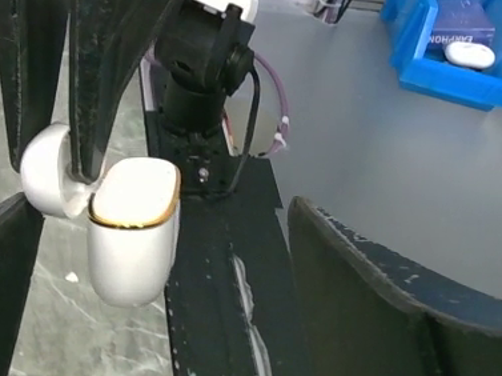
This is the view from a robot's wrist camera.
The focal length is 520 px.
- Work out how far the gripper fingertips are from the case at pixel [135, 248]. In centimeters, please. Number only.
= 2.4
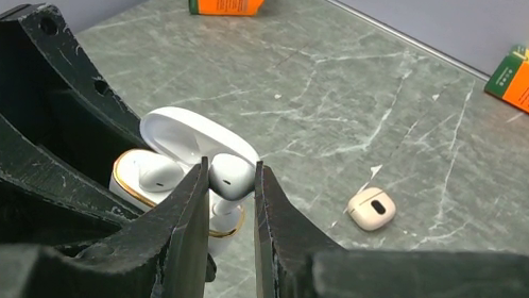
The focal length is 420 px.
- Work out how far the gripper fingertips are from the white earbud at pixel [235, 172]. In centimeters, please. Number only.
= 0.8
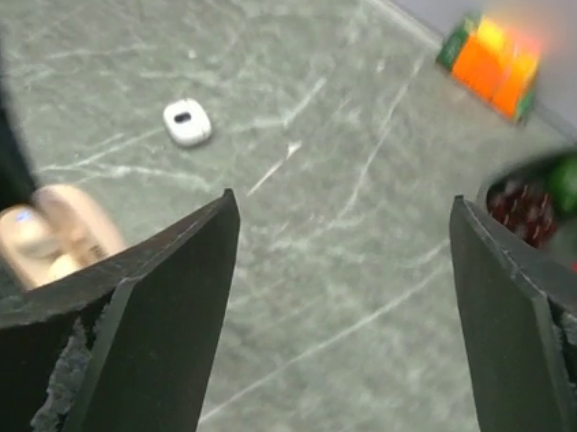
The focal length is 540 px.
- Work out how far the gripper fingertips are from the case at pixel [52, 232]. In centimeters, please. Number only.
= 14.6
